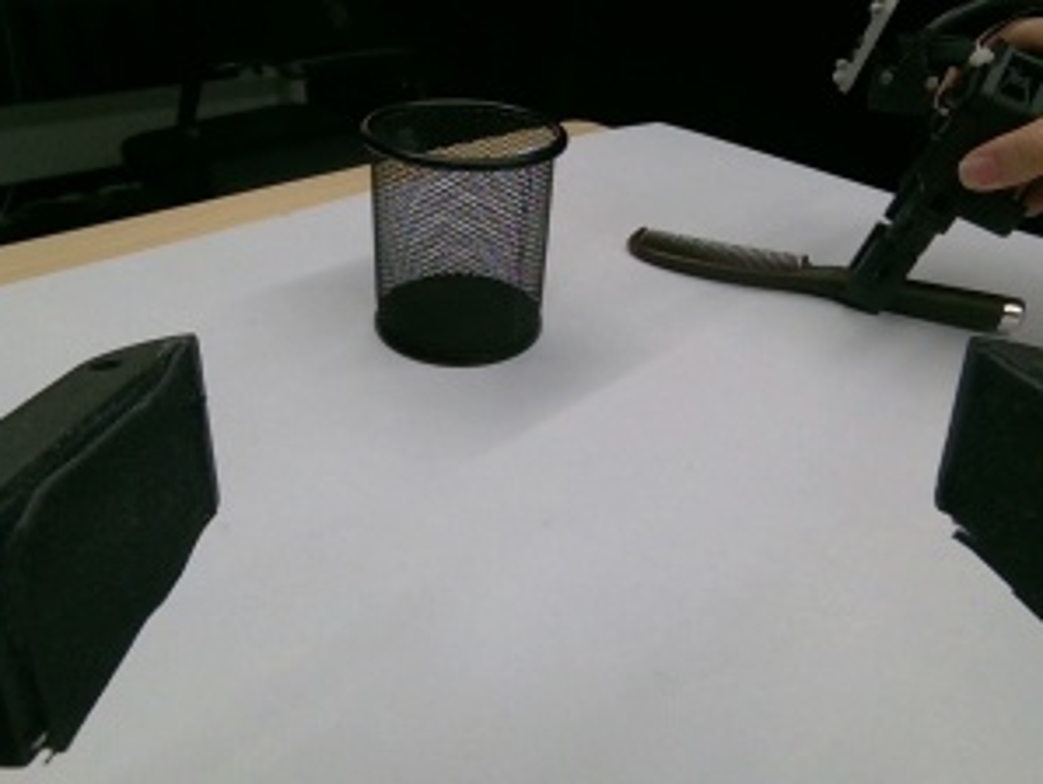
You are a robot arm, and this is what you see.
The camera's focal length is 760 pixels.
<question>Would the cup go between two walls 10 centimetres apart?</question>
<answer>yep</answer>
<question>I need the length of the cup.</question>
<answer>roughly 12.9 centimetres</answer>
<question>Along the viewing direction, how far away is the cup?</question>
<answer>roughly 33.9 centimetres</answer>
